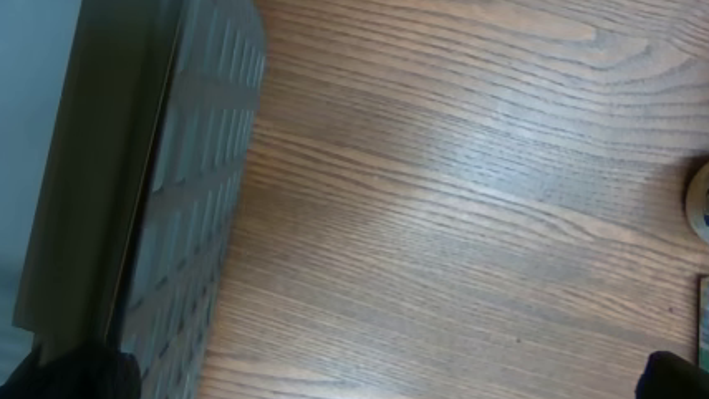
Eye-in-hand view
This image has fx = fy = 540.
[INFO] depth at the point at x=607, y=300: 0.374 m
[INFO] distant one of the point at x=116, y=177, the point at x=19, y=386: the point at x=116, y=177
[INFO] depth of the point at x=562, y=340: 0.380 m
